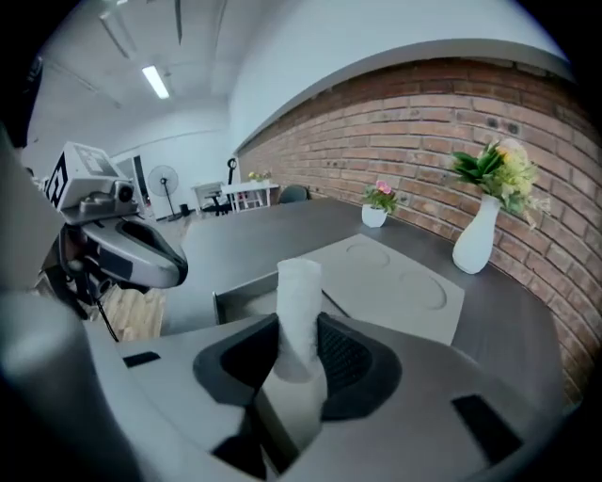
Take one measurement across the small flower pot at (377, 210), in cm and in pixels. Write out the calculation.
Physical span ≈ 8.4 cm
Opposite edges: (361, 213), (384, 221)
Span in the image = √((384 − 361)² + (221 − 213)²) = 24 px
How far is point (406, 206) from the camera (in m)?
0.51
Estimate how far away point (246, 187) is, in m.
1.45
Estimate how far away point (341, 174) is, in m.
0.77
